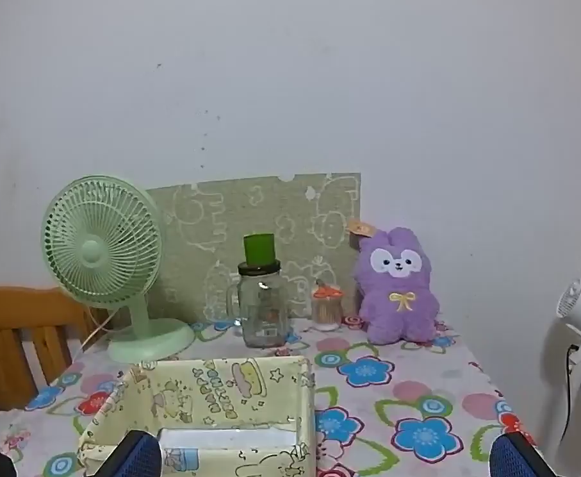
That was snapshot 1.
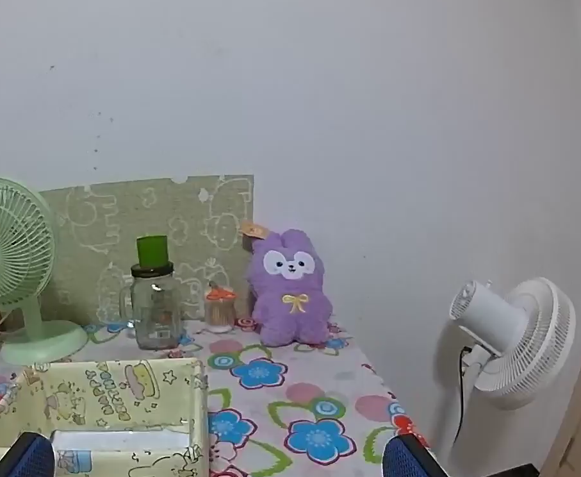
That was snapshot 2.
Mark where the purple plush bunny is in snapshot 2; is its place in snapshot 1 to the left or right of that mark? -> right
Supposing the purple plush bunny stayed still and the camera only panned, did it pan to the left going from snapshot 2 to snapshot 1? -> yes
